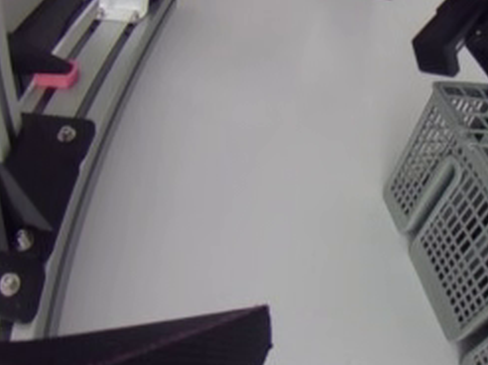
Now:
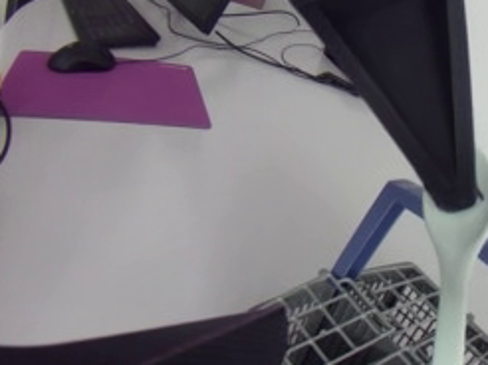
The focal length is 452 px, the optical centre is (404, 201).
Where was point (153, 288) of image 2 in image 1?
[334, 96]
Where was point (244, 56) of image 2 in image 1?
out of view
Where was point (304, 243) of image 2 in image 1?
hidden
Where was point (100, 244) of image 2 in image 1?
[290, 59]
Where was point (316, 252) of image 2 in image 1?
hidden
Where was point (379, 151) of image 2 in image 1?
out of view
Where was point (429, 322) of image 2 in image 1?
out of view
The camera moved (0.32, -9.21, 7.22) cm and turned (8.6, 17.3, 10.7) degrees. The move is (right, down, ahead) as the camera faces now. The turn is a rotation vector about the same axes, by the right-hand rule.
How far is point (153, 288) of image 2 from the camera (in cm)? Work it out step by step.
In image 1: (334, 96)
Lens distortion: too large to triangulate
Depth by eye ≈ 35.4 cm
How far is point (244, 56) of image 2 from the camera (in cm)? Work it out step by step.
In image 1: out of view, so can't triangulate
Depth by eye ≈ 93.9 cm
